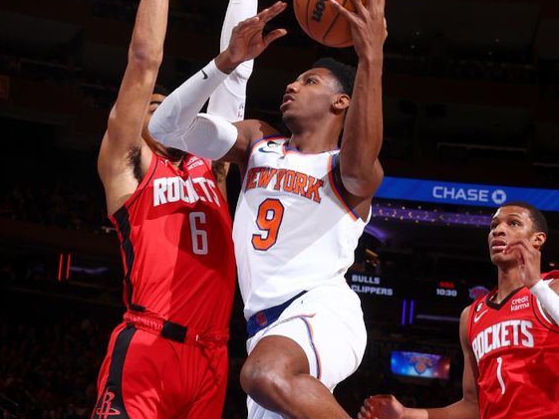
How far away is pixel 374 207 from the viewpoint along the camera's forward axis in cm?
2653

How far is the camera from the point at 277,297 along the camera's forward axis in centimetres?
457

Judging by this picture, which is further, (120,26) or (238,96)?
(120,26)

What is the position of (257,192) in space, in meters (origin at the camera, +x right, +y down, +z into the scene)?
(-0.11, -0.09, 4.83)

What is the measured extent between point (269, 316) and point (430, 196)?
22.0 m

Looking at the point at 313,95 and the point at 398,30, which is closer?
the point at 313,95

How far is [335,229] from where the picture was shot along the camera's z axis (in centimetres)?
466

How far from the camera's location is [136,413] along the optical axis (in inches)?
180

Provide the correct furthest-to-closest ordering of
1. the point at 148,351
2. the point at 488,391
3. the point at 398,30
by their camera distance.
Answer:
the point at 398,30 > the point at 488,391 > the point at 148,351

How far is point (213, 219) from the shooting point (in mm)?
5133

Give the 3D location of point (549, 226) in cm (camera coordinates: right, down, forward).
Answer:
(801, 50, 2774)

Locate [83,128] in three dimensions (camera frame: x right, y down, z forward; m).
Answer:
(-5.76, -2.37, 27.94)

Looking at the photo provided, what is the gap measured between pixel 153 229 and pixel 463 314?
234 centimetres

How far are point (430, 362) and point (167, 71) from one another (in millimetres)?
12075

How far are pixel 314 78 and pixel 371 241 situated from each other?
76.6 feet

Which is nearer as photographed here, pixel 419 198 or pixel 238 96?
pixel 238 96

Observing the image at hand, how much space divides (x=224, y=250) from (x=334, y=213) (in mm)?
773

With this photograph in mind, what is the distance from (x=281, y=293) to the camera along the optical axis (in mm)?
4569

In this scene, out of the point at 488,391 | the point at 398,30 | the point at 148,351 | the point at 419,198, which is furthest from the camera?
the point at 398,30

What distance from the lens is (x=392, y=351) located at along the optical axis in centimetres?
2775

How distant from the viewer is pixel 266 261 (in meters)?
4.65

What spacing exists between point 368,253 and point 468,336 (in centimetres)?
2059

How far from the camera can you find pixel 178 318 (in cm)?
487
